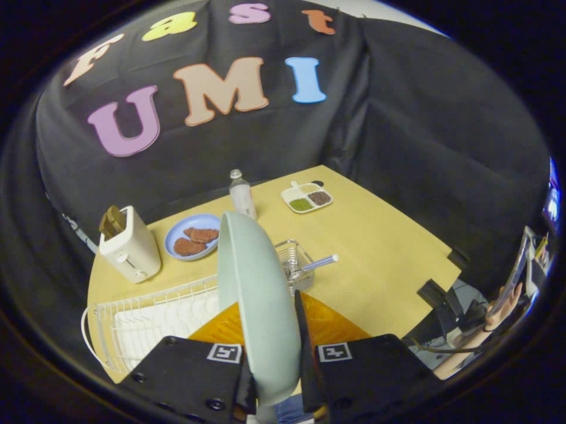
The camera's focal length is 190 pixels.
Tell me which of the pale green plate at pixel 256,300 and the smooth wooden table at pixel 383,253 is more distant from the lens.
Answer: The smooth wooden table
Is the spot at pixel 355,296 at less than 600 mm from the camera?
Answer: Yep
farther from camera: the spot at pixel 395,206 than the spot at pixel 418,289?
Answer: Yep
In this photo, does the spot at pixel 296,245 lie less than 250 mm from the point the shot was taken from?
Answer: Nope
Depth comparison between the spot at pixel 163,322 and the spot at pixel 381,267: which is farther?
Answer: The spot at pixel 381,267
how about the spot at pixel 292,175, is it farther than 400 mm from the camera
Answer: Yep
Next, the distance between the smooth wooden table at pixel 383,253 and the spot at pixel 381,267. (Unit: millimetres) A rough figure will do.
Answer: 56 mm
